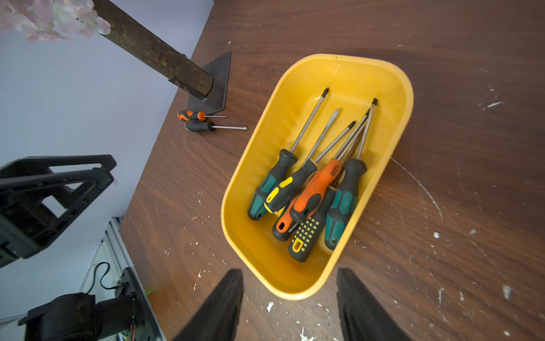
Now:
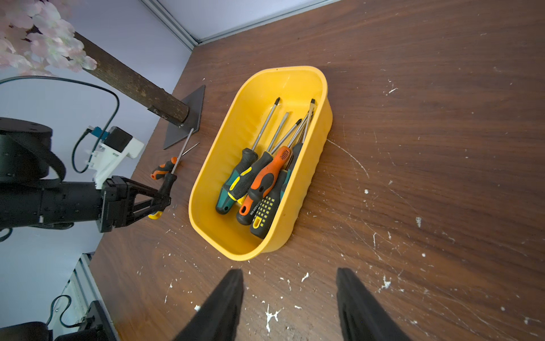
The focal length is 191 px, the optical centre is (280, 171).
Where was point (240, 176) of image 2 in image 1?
[279, 187]
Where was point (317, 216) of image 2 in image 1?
[367, 248]
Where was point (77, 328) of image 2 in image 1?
[114, 291]
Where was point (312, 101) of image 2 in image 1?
[375, 101]
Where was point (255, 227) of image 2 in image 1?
[294, 250]
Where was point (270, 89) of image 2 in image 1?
[317, 77]
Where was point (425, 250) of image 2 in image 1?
[511, 329]
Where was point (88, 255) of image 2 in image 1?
[117, 219]
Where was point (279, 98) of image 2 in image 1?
[328, 89]
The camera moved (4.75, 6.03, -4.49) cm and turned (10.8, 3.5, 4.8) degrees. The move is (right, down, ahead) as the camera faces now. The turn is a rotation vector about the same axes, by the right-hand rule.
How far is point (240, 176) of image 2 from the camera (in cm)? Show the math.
Same point in image 1: (279, 187)
Lens distortion: small
Corrected for the turn = (279, 187) rotated by (-10.8, -3.5, -4.8) degrees = (270, 225)
Parallax in y = 225 - 176 = 49 px
Pixels from centre = 225 - 171 = 54 px
Depth = (focal length * move down - pixels from centre * move ahead) / parallax = (191 * 6.03 - 54 * (-4.49)) / 49 = (1151.73 - (-242.46)) / 49 = 1394.19 / 49 = 28.5 cm
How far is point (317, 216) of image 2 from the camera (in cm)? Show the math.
Same point in image 1: (367, 248)
Lens distortion: small
Corrected for the turn = (367, 248) rotated by (-10.8, -3.5, -4.8) degrees = (369, 283)
Parallax in y = 283 - 216 = 67 px
Pixels from centre = 283 - 171 = 112 px
Depth = (focal length * move down - pixels from centre * move ahead) / parallax = (191 * 6.03 - 112 * (-4.49)) / 67 = (1151.73 - (-502.88)) / 67 = 1654.61 / 67 = 24.7 cm
